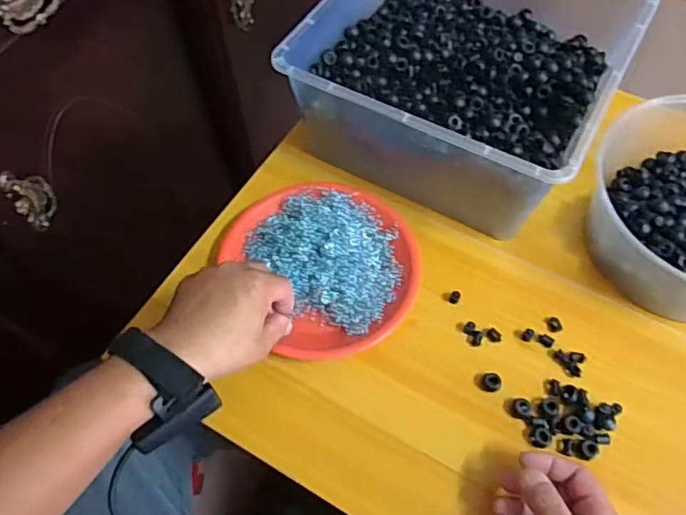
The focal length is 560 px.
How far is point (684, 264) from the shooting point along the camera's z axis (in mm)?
522

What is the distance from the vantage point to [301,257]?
549mm

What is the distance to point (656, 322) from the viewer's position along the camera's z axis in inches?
21.07

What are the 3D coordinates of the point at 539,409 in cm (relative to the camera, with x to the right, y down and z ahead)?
(17.5, 13.6, 49.9)

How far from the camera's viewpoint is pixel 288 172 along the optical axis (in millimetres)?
636

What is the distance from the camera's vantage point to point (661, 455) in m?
0.480

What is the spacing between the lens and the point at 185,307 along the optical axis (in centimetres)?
43.1

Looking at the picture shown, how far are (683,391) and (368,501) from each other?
0.972ft

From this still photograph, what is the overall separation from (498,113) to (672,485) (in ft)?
1.218

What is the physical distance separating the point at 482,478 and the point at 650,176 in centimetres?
35.9

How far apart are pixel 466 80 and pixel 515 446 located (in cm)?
37.6

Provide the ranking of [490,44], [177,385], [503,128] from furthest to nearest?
[490,44] > [503,128] > [177,385]

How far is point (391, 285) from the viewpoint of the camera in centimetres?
55.1

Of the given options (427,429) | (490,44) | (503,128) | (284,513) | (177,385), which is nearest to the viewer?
(177,385)

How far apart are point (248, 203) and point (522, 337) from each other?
0.319 m

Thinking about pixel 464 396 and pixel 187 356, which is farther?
pixel 464 396

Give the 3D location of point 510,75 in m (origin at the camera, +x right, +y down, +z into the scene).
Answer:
(0.180, -0.195, 0.602)

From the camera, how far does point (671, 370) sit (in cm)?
51.0

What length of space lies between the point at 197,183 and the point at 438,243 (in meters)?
0.456

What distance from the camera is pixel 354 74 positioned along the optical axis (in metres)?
0.598

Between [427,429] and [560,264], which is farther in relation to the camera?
[560,264]

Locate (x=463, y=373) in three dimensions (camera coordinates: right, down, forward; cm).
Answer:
(11.2, 10.8, 52.1)

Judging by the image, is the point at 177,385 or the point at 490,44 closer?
the point at 177,385
